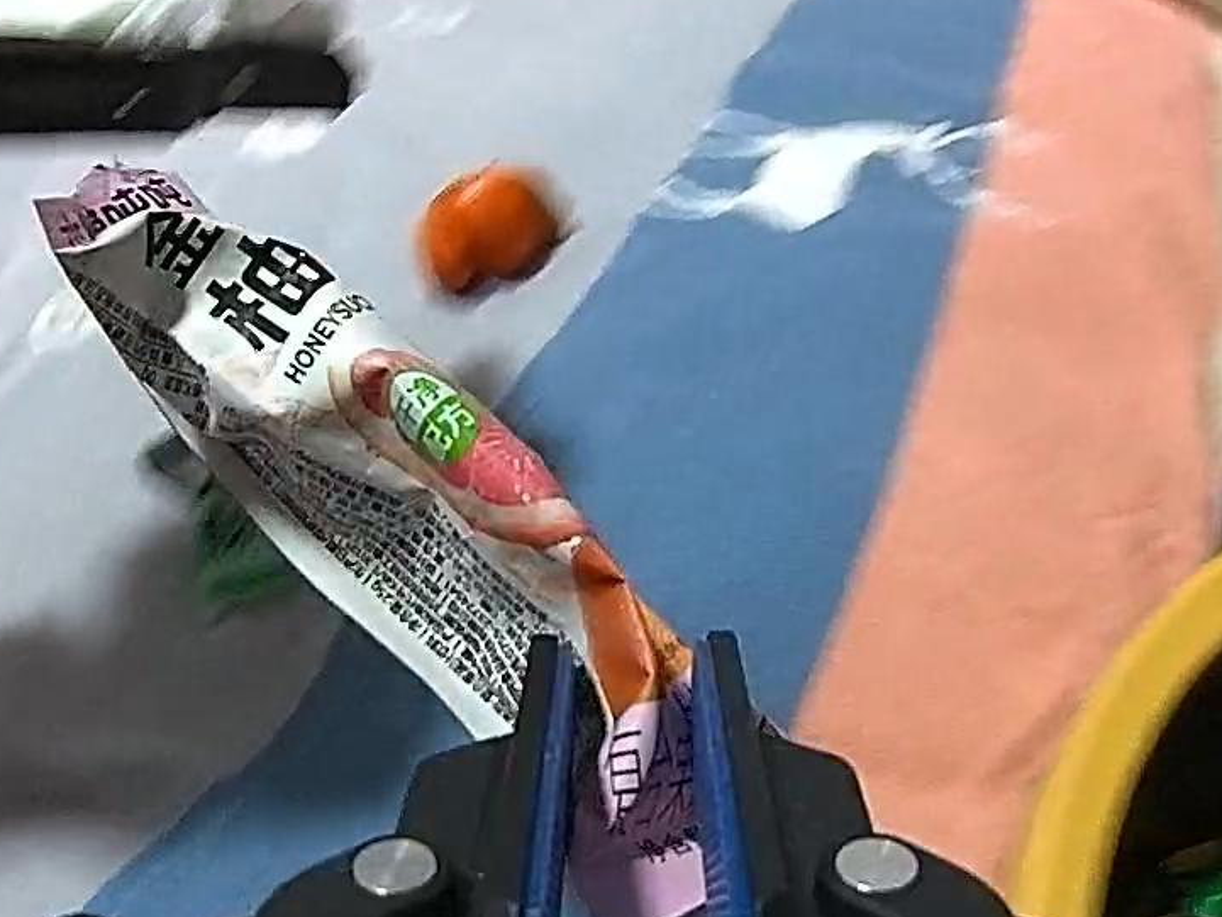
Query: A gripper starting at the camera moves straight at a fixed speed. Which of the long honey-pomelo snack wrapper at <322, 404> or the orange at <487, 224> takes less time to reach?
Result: the long honey-pomelo snack wrapper
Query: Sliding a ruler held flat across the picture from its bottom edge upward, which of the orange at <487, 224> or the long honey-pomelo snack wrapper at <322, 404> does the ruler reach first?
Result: the long honey-pomelo snack wrapper
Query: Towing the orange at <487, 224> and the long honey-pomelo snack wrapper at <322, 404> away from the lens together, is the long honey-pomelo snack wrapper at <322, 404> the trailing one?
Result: yes
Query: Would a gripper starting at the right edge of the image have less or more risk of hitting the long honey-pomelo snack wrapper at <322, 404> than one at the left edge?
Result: less
